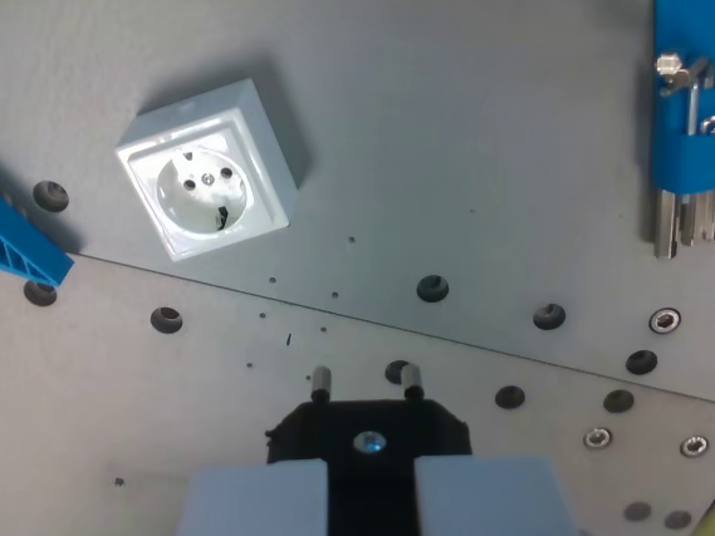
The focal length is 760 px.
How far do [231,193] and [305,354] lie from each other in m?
0.12

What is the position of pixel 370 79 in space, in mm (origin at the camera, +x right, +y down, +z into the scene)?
(6, -91, 373)

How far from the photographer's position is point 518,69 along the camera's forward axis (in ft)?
1.22

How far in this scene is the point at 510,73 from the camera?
373 millimetres

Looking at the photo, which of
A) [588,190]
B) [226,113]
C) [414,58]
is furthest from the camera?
[588,190]

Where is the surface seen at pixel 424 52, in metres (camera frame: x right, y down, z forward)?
(0.031, -0.103, 0.367)

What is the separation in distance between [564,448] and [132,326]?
0.898 feet

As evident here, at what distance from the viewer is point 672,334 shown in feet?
1.46

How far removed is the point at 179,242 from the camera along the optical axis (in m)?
0.36

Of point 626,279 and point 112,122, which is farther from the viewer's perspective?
point 626,279

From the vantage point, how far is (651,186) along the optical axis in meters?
0.40

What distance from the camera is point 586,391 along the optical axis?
18.25 inches

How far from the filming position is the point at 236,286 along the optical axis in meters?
0.43

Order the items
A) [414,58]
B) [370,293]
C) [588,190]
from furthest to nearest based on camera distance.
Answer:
[370,293] → [588,190] → [414,58]

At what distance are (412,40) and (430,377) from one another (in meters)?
0.20

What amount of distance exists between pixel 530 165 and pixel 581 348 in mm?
120

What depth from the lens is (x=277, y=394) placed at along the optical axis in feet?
1.52

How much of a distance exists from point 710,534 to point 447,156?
0.99m

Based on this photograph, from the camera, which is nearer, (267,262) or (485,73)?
(485,73)

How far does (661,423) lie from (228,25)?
343 mm

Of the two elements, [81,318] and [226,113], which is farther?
[81,318]

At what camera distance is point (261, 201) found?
348 millimetres

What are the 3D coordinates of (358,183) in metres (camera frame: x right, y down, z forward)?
(0.000, -0.044, 0.398)
